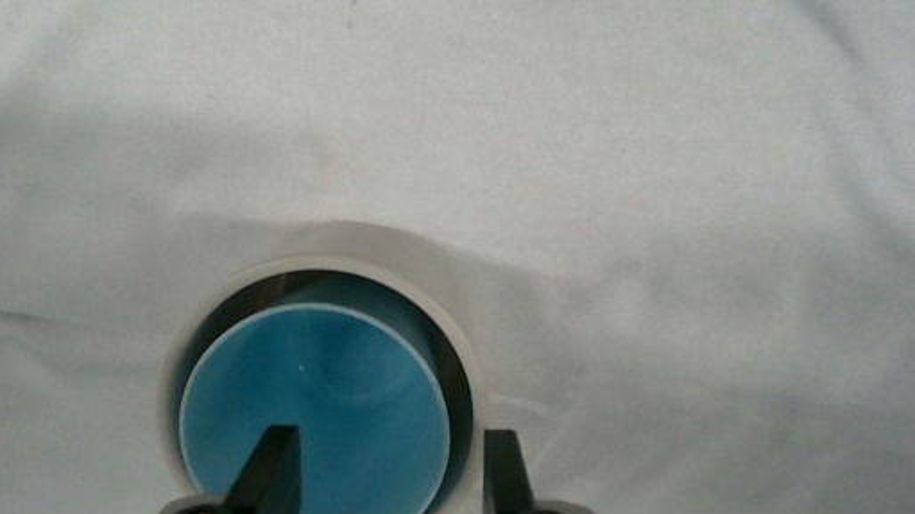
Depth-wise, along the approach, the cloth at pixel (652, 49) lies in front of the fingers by 103 mm.
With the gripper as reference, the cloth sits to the right.
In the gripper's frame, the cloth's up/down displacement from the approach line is 118 mm up.
